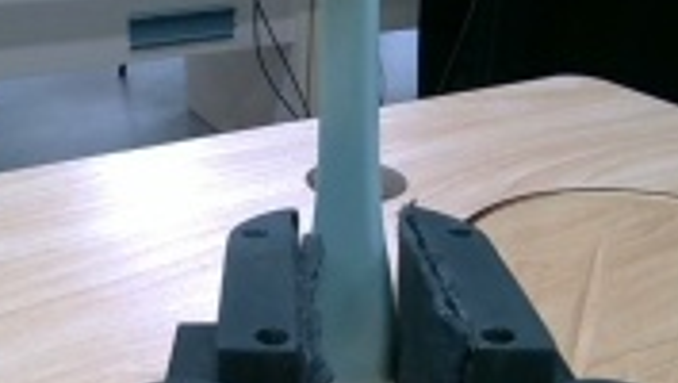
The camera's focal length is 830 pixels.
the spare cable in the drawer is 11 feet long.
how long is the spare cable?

the spare cable is 11 feet long.

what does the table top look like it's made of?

it looks like light wood, or something with a wood-grain finish.

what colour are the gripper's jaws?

they're a dark bluish grey.

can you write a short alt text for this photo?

a robot gripper's two jaws sit on either side of a tall, pale, smooth object above a table.

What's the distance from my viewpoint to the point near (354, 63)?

105mm

